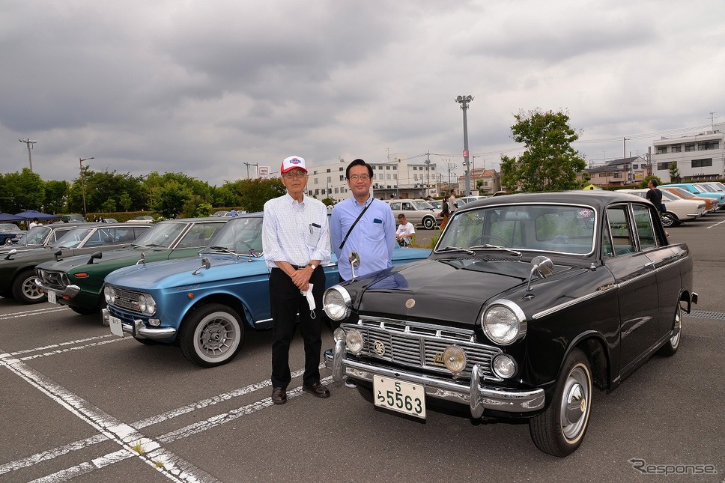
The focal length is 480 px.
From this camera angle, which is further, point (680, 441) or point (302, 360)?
point (302, 360)

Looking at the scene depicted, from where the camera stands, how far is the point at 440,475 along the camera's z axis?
279 centimetres

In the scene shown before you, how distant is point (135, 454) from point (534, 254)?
308 cm

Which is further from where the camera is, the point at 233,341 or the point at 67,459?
the point at 233,341

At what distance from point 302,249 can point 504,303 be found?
1800mm

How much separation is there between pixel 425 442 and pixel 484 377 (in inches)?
32.7

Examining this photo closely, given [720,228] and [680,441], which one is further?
[720,228]

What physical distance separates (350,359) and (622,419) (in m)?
1.96

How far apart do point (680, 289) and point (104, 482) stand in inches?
190

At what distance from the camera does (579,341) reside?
2861mm

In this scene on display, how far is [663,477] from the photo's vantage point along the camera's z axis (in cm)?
267

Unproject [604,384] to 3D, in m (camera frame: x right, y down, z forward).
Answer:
(1.60, 0.95, 3.21)

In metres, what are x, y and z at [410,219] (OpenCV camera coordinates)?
(2.73, -1.25, 27.83)

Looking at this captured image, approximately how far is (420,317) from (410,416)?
598 millimetres

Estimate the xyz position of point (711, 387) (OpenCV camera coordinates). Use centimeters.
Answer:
(277, 116, 385)

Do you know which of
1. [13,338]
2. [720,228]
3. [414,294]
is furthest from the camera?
[720,228]

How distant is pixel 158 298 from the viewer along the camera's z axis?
184 inches

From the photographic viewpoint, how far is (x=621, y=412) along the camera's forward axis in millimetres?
3508

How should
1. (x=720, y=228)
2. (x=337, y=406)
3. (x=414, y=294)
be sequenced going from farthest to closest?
1. (x=720, y=228)
2. (x=337, y=406)
3. (x=414, y=294)

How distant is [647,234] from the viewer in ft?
14.0

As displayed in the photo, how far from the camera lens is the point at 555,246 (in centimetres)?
360

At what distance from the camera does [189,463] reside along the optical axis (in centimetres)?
304

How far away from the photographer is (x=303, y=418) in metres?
3.63
